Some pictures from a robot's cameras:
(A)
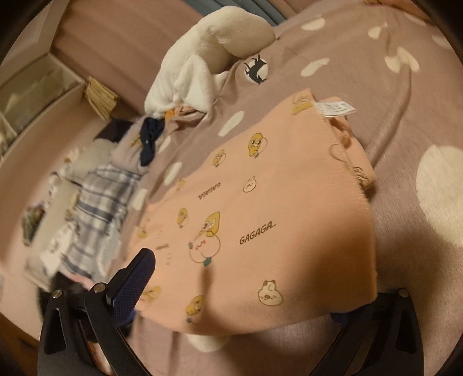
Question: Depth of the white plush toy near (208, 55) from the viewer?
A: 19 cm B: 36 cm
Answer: B

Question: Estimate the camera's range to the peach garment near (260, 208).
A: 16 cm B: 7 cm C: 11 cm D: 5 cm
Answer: C

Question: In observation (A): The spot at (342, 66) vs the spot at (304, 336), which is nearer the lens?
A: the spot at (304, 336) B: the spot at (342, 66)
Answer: A

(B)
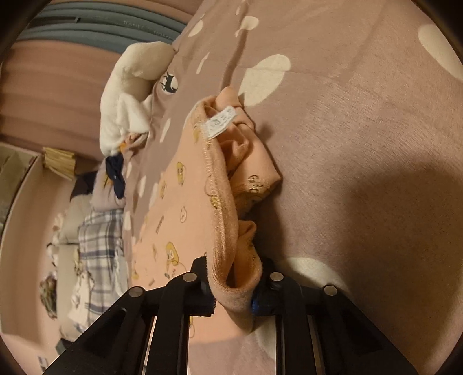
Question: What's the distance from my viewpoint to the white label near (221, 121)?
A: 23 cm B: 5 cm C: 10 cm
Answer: C

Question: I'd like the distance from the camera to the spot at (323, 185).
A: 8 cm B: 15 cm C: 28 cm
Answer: A

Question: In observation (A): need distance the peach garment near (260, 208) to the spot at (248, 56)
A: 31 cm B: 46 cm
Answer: B

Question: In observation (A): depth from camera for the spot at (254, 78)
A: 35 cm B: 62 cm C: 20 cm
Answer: A

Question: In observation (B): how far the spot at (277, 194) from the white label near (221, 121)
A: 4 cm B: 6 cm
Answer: B

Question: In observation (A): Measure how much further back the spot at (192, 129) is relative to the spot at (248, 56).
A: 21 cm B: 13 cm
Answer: B

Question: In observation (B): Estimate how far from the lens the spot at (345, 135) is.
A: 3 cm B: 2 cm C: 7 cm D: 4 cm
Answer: C

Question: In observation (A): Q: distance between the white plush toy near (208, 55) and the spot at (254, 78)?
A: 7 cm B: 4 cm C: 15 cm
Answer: C

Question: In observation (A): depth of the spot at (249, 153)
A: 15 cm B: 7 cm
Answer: A

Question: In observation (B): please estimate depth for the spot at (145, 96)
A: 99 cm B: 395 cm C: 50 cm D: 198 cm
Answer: C

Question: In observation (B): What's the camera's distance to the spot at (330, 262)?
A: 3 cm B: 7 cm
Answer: B

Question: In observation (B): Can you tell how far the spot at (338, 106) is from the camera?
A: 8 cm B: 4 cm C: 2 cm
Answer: A

